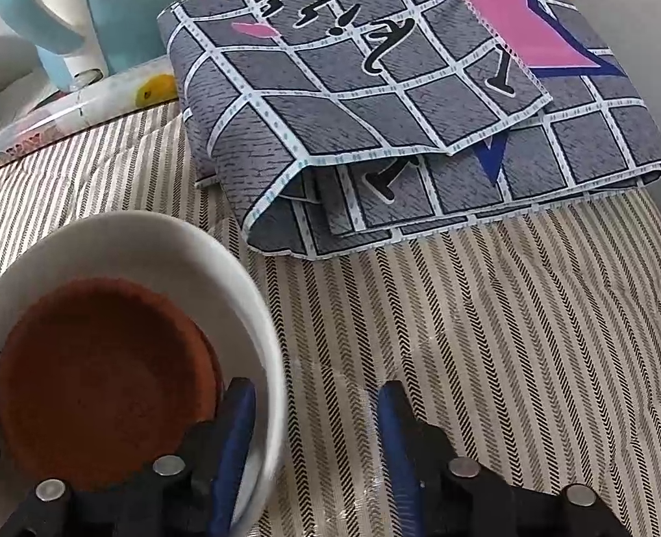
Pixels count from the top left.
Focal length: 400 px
The point at x=552, y=515 — depth?
A) 11 centimeters
B) 6 centimeters
B
What is the distance between the camera and the point at x=452, y=108?
A) 18 centimeters
B) 5 centimeters
C) 34 centimeters
D) 9 centimeters
A
Can you tell if the point at x=533, y=256 is more than 20 centimeters away from the camera?
A) No
B) Yes
A
What's the camera depth reading for the point at x=360, y=319?
A) 16 centimeters
B) 26 centimeters
A
Q: distance between the point at x=502, y=436 and the point at x=552, y=515?
A) 8 centimeters
B) 11 centimeters
C) 26 centimeters
D) 17 centimeters
A
Report the point-to-point distance between the point at x=533, y=256 and the point at x=452, y=108.
A) 17 centimeters
B) 37 centimeters
C) 8 centimeters
C
From the camera's point of view, which is nearer: the point at x=121, y=9 or the point at x=502, y=436?
A) the point at x=121, y=9
B) the point at x=502, y=436
B
